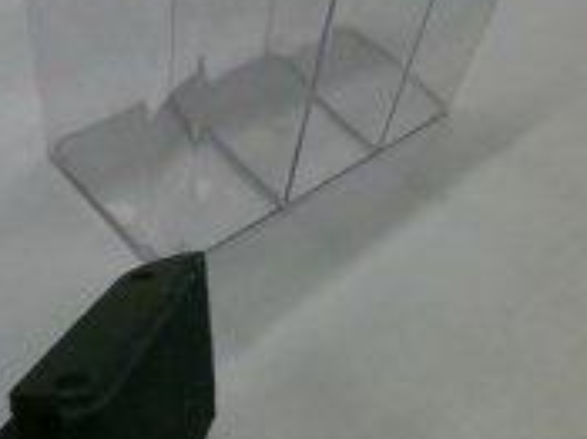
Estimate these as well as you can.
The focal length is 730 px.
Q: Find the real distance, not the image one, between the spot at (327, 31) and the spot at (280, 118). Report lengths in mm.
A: 25
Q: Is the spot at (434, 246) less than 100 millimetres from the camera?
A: no
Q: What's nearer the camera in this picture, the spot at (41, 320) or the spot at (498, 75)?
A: spot at (41, 320)
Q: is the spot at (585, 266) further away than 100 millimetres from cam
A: yes
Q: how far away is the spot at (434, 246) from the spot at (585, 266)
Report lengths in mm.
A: 51
